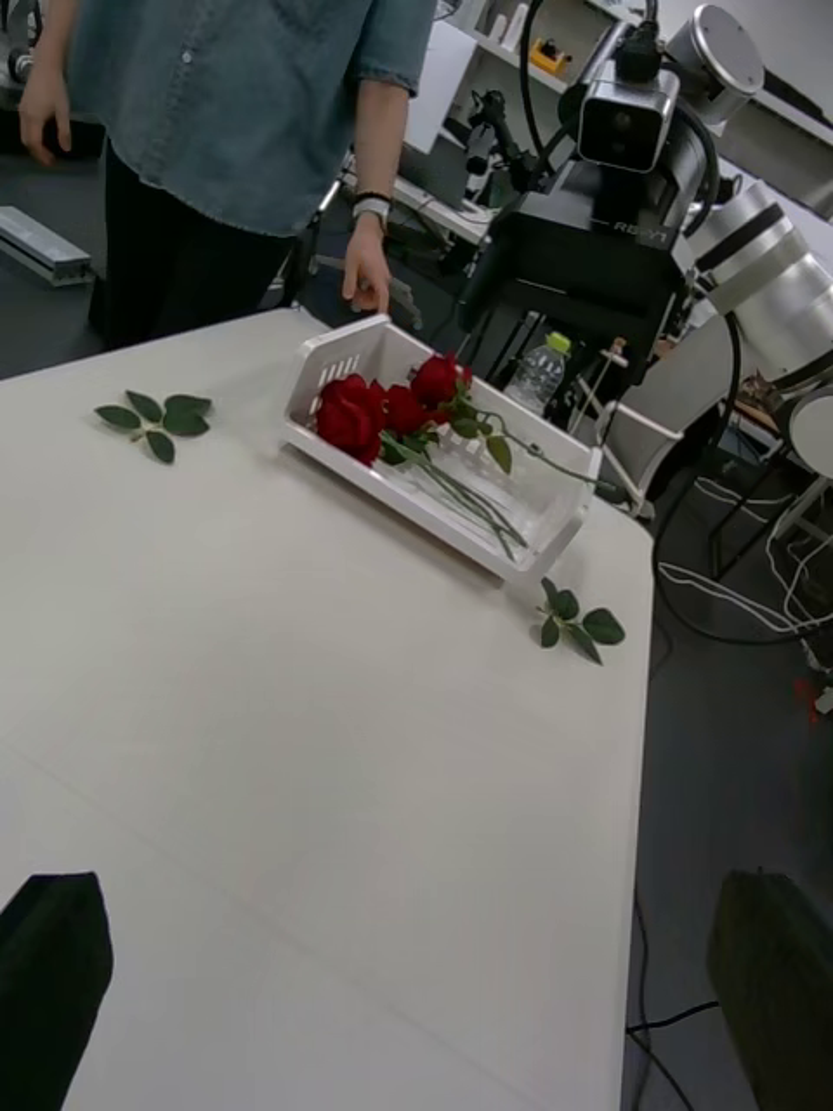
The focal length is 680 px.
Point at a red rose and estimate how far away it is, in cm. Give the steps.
Position in the image: (351, 414)
Edges: (317, 410), (384, 424)
Size in the image = sqrt((384 - 317)**2 + (424 - 410)**2) = 68 px
True size ~ 7.8 cm
Depth = focal length * true size / size in the image = 680 * 7.8 / 68 = 78.0 cm
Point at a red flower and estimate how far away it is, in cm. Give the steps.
Position in the image: (434, 384)
Edges: (419, 401), (455, 365)
Size in the image = sqrt((455 - 419)**2 + (401 - 365)**2) = 51 px
True size ~ 6.7 cm
Depth = focal length * true size / size in the image = 680 * 6.7 / 51 = 89.3 cm
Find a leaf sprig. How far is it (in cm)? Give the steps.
Position in the image: (148, 422)
Edges: (107, 425), (207, 431)
Size in the image = sqrt((207 - 107)**2 + (431 - 425)**2) = 100 px
True size ~ 10.4 cm
Depth = focal length * true size / size in the image = 680 * 10.4 / 100 = 70.7 cm
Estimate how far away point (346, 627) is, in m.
0.617
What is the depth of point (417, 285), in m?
4.070
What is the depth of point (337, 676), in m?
0.569
